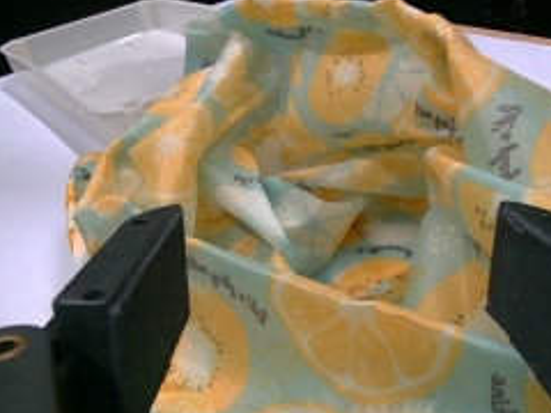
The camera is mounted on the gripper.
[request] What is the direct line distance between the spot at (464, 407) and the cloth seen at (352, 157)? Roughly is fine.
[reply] ~5 inches.
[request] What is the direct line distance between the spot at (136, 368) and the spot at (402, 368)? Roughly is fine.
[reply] ~3 inches.
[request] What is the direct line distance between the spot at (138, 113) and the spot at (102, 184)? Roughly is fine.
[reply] ~7 inches.
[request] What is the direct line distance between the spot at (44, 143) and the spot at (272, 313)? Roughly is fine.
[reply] ~14 inches.
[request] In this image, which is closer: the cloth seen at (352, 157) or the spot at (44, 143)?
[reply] The cloth seen at (352, 157).
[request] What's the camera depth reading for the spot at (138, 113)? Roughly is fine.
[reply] ~14 inches.
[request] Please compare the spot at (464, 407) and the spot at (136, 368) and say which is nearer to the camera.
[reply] The spot at (136, 368).
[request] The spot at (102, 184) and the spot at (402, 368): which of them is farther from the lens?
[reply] The spot at (102, 184).
